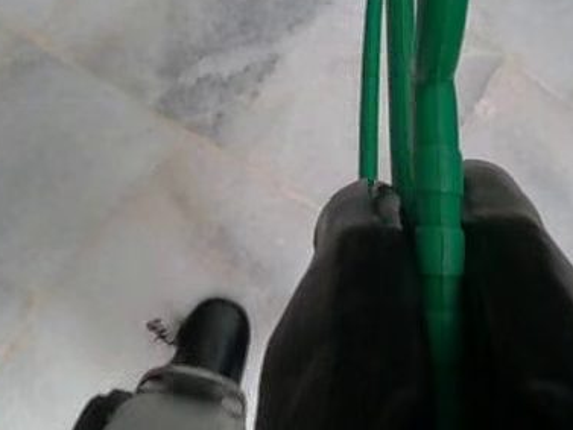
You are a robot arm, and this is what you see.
> how far is it the spot at (134, 53) to the spot at (418, 108)
[millimeters]
602mm
> how far is it the spot at (271, 117) to the spot at (167, 143)
[millimeters]
108mm
> how far is it the spot at (535, 96) to the spot at (114, 268)
[millimeters]
475mm
> Which of the two, the spot at (529, 210) or the spot at (167, 143), is further from the camera?
the spot at (167, 143)
> What depth does the camera see the spot at (134, 53) at (millimeters)?
630mm
> depth of the spot at (271, 117)
[millimeters]
633mm
> From the camera, how far is the spot at (418, 108) (millimeters)?
71mm
> What's the depth to the spot at (535, 96) (millimeters)?
642mm
